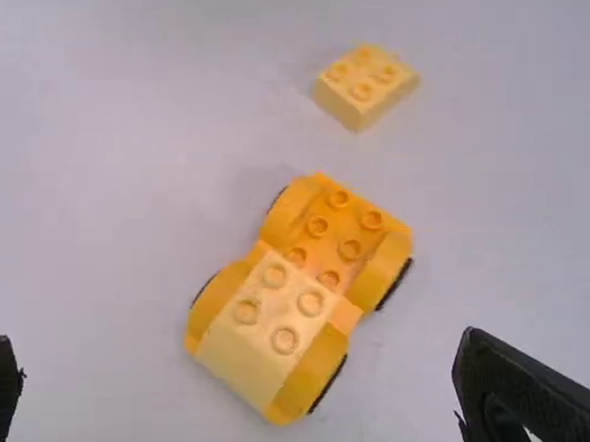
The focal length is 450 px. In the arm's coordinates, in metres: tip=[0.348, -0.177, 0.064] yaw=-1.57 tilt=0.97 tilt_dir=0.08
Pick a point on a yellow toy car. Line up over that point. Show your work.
Yellow toy car: pixel (274, 304)
Spot straight below the gripper: (255, 388)
Offset right in the picture ≈ 0.007 m
Offset up in the picture ≈ 0.028 m
Picture right, in the arm's axes = (cos(yaw), sin(yaw)) = (cos(-1.57), sin(-1.57)) = (0.001, -1.000)
Picture up, in the arm's axes = (-sin(yaw), cos(yaw)) = (1.000, 0.001)
Move = offset right × picture right + offset up × picture up = 0.007 × (0.001, -1.000) + 0.028 × (1.000, 0.001) = (0.028, -0.007) m
New position = tip + move = (0.348, -0.177) + (0.028, -0.007) = (0.376, -0.184) m
Distance to move = √(0.028² + (-0.007)²) = 0.029 m
Lined up already (within 0.02 m)? 0.029 ≥ 0.02, so no
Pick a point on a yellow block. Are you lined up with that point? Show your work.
Yellow block: pixel (366, 88)
Spot straight below the gripper: (255, 388)
Offset right in the picture ≈ 0.057 m
Offset up in the picture ≈ 0.137 m
Picture right, in the arm's axes = (cos(yaw), sin(yaw)) = (cos(-1.57), sin(-1.57)) = (0.001, -1.000)
Picture up, in the arm's axes = (-sin(yaw), cos(yaw)) = (1.000, 0.001)
Move = offset right × picture right + offset up × picture up = 0.057 × (0.001, -1.000) + 0.137 × (1.000, 0.001) = (0.137, -0.057) m
New position = tip + move = (0.348, -0.177) + (0.137, -0.057) = (0.485, -0.234) m
Distance to move = √(0.137² + (-0.057)²) = 0.148 m
Lined up (within 0.02 m)? 0.148 ≥ 0.02, so no
